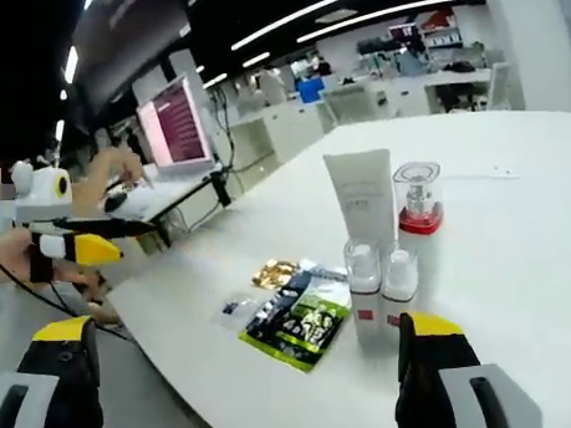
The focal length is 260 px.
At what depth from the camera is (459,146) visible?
1.974 feet

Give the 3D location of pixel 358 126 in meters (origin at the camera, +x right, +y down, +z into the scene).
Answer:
(0.348, -0.398, 1.142)

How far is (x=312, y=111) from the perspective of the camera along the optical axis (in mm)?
2578

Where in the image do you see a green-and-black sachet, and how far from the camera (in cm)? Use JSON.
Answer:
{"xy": [295, 311], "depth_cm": 32.7}

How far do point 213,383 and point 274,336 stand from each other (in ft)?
0.31

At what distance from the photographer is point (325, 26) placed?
4767mm

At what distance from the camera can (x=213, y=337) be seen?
12.81 inches

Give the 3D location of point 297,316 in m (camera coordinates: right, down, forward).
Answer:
(0.019, 0.130, 0.317)

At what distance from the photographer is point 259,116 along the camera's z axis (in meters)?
3.22

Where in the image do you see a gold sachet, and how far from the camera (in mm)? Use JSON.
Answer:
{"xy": [279, 273], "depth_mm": 414}

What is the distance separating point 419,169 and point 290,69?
5.59 metres

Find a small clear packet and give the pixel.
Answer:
(235,309)

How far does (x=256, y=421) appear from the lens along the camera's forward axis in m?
0.20

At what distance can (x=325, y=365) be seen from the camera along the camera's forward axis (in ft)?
0.81

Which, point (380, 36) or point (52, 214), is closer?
point (52, 214)

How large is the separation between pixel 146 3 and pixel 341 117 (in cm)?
189.9

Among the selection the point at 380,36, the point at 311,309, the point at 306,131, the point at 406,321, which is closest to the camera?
the point at 406,321

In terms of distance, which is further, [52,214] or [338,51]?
[338,51]

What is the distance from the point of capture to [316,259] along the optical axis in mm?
417

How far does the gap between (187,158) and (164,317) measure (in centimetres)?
44.4

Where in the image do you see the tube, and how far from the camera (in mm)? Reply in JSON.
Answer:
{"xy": [362, 197], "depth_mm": 228}
